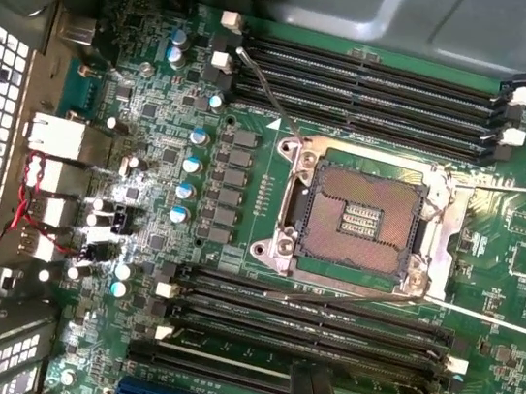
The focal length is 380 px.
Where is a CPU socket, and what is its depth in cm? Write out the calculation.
Position in the image: (344, 216)
Edge pixels: (283, 201), (447, 243)
Span in pixels = sqrt((447 - 283)^2 + (243 - 201)^2) = 169 px
True span ≈ 8.5 cm
Depth = focal length * true span / span in pixels = 380 * 8.5 / 169 = 19.1 cm
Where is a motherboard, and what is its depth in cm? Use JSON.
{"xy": [419, 197], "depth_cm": 19.8}
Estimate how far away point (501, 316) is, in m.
0.201
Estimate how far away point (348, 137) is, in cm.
20.1
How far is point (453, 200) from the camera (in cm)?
19.6
